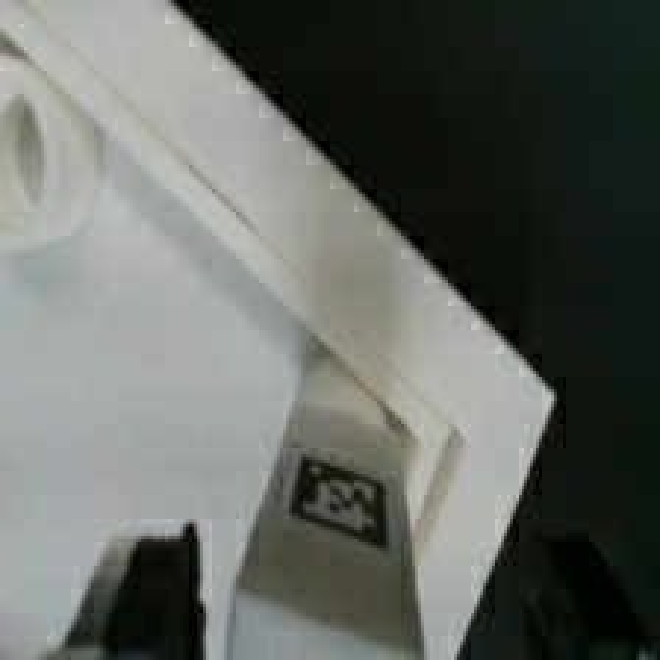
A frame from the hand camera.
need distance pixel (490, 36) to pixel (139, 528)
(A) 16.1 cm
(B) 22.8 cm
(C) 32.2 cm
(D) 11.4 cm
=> A
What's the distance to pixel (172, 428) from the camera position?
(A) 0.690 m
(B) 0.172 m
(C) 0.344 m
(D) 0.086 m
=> B
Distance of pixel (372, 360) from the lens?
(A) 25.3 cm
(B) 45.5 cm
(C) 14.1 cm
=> C
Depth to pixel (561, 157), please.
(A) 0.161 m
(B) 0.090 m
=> A
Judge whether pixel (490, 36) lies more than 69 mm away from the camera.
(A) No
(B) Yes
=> B
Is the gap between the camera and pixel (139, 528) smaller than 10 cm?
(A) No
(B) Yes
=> A
